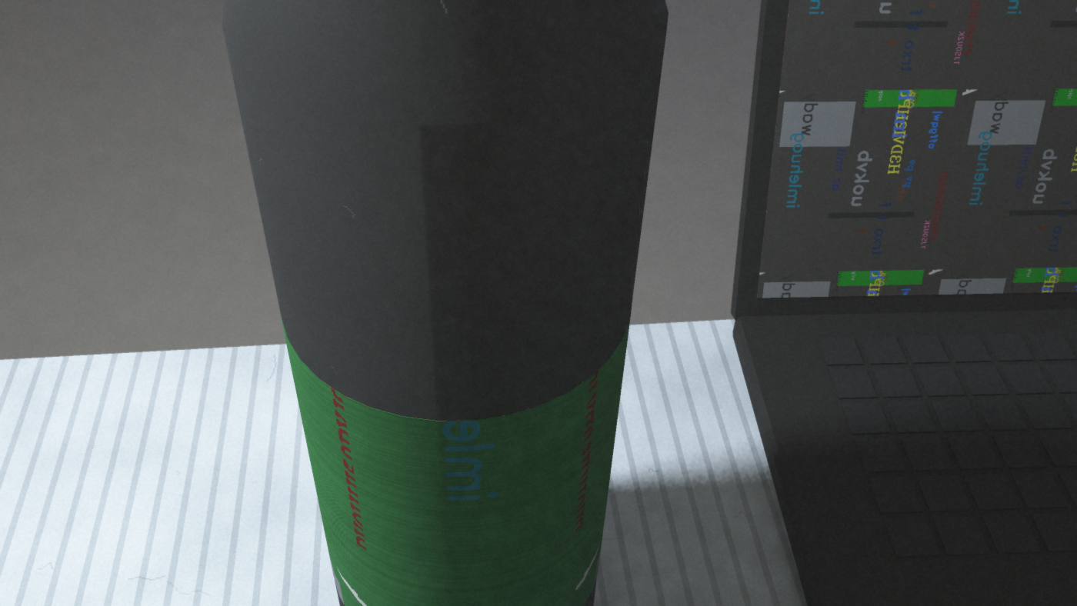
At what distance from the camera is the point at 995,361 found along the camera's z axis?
441 millimetres

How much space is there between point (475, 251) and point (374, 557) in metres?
0.12

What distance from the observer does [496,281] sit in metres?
0.20

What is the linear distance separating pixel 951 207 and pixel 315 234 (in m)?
0.33

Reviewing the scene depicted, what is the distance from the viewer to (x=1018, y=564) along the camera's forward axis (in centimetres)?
36.7

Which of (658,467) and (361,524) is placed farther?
(658,467)

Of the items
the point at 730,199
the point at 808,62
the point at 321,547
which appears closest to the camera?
the point at 321,547

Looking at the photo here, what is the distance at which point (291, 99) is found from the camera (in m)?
0.18

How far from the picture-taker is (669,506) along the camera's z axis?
15.61 inches

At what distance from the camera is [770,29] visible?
404 millimetres

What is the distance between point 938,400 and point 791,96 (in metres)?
0.14

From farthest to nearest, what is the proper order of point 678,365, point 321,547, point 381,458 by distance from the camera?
point 678,365 → point 321,547 → point 381,458

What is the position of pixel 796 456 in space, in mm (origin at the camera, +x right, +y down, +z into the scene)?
(102, 61, 400)

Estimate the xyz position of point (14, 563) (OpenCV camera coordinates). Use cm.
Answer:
(-19.1, 9.5, 37.0)

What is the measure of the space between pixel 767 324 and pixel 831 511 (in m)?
0.10

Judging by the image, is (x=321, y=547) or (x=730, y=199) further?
(x=730, y=199)

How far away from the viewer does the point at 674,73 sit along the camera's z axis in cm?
204.2

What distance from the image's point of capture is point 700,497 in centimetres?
40.0

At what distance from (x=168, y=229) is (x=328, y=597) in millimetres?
1400

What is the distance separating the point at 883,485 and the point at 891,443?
0.073ft

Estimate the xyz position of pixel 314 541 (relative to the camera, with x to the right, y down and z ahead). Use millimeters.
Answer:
(-84, 89, 380)

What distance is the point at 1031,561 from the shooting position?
0.37 meters

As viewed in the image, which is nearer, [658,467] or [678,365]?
[658,467]
